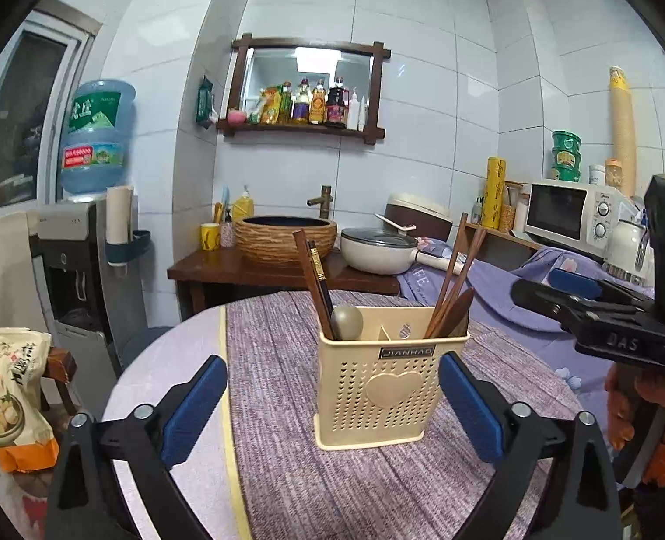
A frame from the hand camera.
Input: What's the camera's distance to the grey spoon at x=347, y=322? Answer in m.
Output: 0.276 meters.
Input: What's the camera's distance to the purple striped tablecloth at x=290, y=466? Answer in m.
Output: 0.228 meters.
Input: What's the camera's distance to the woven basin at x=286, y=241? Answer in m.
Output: 0.841 meters.
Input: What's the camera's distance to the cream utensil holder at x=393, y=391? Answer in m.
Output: 0.233 meters.
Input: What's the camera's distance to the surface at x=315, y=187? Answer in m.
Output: 1.217 meters.
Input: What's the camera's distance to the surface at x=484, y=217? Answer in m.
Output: 1.169 meters.
